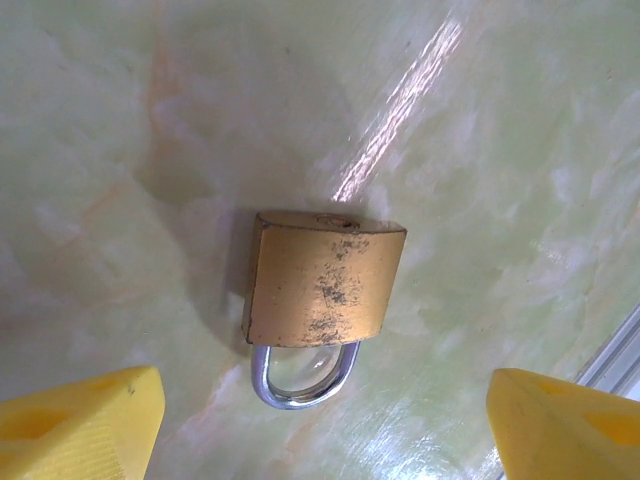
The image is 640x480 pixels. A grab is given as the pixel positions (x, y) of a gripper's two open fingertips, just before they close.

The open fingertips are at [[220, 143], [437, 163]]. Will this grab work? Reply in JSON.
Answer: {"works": false, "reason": "misses"}

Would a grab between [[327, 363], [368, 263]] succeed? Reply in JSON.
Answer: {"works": false, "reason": "too_narrow"}

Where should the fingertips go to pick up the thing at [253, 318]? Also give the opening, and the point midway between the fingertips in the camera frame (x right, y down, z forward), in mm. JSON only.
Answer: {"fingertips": [[202, 318], [396, 311]], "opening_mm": 71, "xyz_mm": [-4, 26, 135]}

